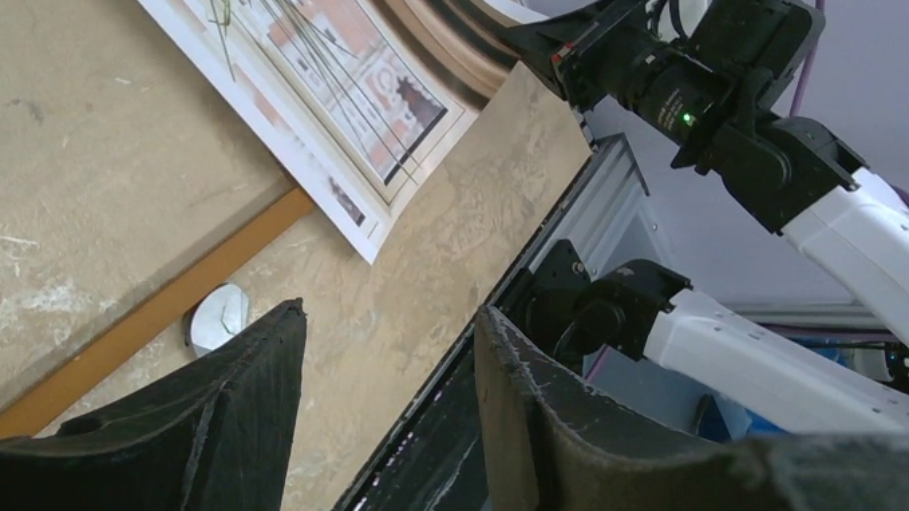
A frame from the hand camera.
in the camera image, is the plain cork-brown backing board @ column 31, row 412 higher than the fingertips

No.

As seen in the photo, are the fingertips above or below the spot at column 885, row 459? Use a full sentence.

In the photo, the fingertips are above the spot at column 885, row 459.

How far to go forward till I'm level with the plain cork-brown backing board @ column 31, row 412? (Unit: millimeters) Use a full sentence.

Along where the gripper points, the separation between its tips and the plain cork-brown backing board @ column 31, row 412 is 46 millimeters.

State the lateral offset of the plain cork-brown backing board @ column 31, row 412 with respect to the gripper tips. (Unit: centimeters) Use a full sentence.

Measured left/right from the fingertips, the plain cork-brown backing board @ column 31, row 412 sits 20.1 centimeters left.

